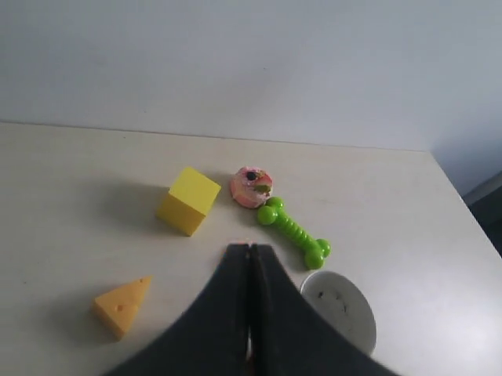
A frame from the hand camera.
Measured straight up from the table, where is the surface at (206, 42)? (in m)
~0.194 m.
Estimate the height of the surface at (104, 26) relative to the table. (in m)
~0.184 m.
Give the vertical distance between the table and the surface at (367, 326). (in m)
~0.045 m.
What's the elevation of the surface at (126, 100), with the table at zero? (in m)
~0.066 m.
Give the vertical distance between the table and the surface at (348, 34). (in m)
~0.260 m.
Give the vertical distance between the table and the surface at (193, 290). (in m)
~0.000 m.
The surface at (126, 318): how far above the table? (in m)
~0.034 m.
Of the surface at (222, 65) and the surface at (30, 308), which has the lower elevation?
The surface at (30, 308).
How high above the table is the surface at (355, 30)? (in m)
~0.269 m.
